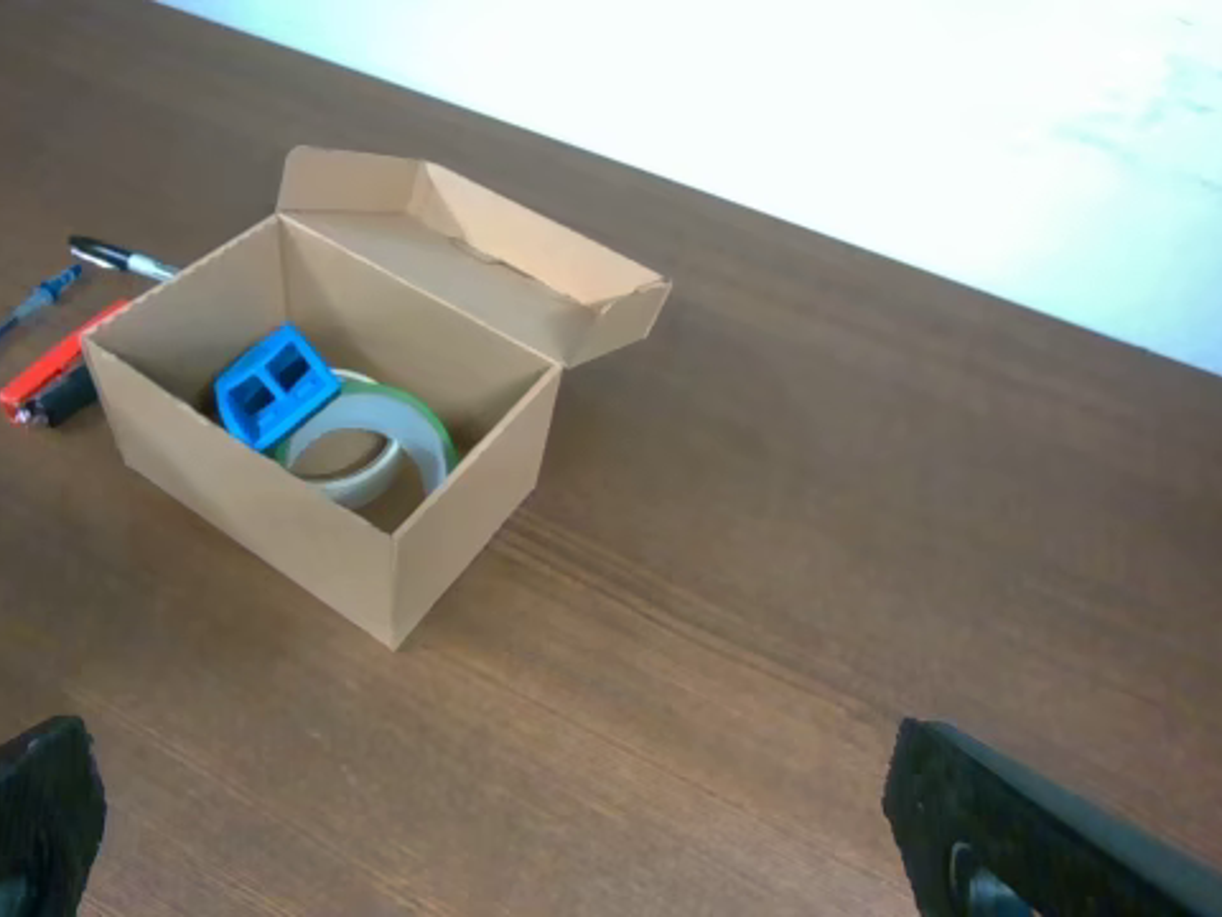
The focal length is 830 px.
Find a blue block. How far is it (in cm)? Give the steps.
Location: (273, 385)
Endpoints: (225, 427), (314, 354)
Span in pixels = √((314 − 225)² + (427 − 354)²) = 115 px
True span ≈ 5.8 cm
Depth = focal length × true span / span in pixels = 830 × 5.8 / 115 = 41.9 cm
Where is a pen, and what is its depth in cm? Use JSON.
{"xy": [110, 255], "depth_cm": 56.4}
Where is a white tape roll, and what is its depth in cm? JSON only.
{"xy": [375, 408], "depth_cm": 42.2}
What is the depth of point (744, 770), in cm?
39.7
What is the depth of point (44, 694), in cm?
38.3
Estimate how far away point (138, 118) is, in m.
0.694
